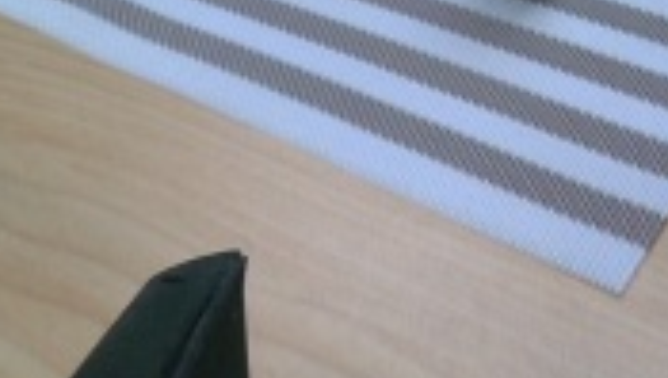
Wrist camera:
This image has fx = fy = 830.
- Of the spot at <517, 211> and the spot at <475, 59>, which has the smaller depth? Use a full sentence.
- Between the spot at <517, 211> and the spot at <475, 59>, the one that comes first in depth is the spot at <517, 211>.
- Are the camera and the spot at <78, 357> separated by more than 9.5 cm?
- yes
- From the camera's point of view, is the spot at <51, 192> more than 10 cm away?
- yes
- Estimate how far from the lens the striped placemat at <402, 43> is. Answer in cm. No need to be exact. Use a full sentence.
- In this image, the depth of the striped placemat at <402, 43> is roughly 25 cm.
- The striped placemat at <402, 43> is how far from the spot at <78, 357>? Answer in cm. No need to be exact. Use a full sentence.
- The striped placemat at <402, 43> lies at a distance from the spot at <78, 357> of about 13 cm.
